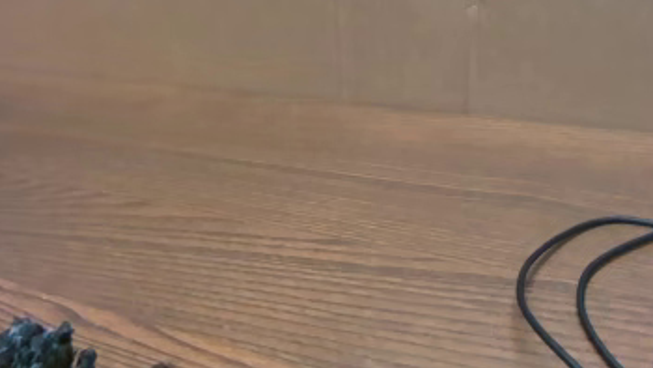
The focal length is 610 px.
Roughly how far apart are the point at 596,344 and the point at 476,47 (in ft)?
1.146

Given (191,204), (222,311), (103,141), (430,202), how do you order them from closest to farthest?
(222,311), (430,202), (191,204), (103,141)

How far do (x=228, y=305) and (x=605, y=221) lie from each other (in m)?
0.278

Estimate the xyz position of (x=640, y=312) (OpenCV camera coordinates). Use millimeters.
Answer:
(190, 78, 360)

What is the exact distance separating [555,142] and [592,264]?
0.625ft

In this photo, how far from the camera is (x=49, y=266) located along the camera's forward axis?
0.462 metres

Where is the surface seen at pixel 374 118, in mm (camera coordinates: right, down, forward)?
(52, -71, 648)

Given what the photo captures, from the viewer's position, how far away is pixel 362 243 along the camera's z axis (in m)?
0.451

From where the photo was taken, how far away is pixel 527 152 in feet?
1.814

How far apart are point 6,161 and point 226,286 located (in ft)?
1.116

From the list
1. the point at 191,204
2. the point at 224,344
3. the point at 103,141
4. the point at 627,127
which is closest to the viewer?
the point at 224,344

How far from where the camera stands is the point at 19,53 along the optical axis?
35.56 inches

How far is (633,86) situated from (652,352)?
31.1cm

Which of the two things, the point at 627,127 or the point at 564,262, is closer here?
the point at 564,262

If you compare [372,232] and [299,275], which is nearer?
[299,275]

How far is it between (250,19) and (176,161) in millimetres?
210

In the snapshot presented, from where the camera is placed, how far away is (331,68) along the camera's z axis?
0.689 metres

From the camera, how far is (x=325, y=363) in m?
0.352

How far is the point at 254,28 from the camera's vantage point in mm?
709

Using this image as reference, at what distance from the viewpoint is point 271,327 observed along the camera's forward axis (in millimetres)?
383

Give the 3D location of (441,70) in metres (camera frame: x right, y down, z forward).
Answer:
(0.123, -0.121, 0.632)

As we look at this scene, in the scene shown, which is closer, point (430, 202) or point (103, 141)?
point (430, 202)

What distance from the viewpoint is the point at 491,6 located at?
579mm
